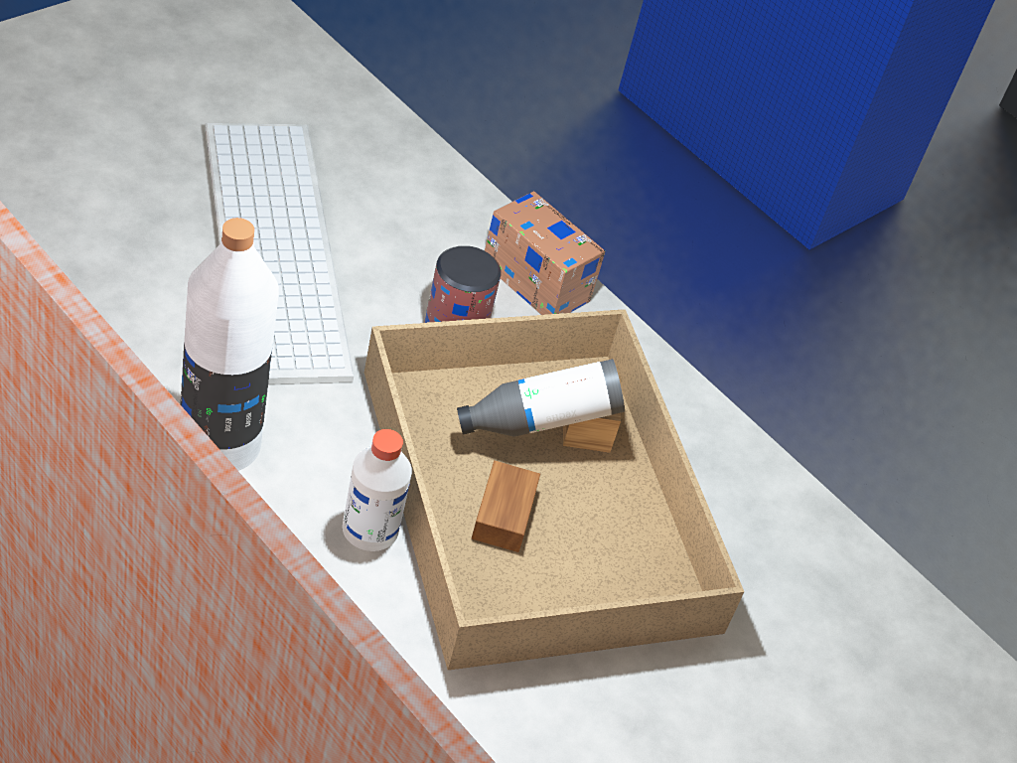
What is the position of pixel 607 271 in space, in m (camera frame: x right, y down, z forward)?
(0.176, -0.195, 3.071)

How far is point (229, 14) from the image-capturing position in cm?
235.6

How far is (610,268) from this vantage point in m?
3.078

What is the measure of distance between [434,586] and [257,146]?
69.9 centimetres

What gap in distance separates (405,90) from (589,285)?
4.454 ft

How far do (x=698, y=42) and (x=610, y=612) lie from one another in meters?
1.752

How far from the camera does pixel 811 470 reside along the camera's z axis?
283.4 cm

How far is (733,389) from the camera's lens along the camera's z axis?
9.603 ft

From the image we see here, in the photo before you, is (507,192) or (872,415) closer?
(872,415)

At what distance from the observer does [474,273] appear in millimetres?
1935

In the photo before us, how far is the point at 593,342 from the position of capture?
6.594 feet

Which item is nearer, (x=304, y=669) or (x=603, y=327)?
(x=304, y=669)

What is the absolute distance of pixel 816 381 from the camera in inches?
117.19

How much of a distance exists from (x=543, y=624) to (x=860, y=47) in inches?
62.11

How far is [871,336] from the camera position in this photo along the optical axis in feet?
10.107

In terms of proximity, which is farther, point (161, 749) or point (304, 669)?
point (161, 749)

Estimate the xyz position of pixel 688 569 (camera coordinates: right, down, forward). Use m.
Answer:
(0.192, 0.201, 1.841)
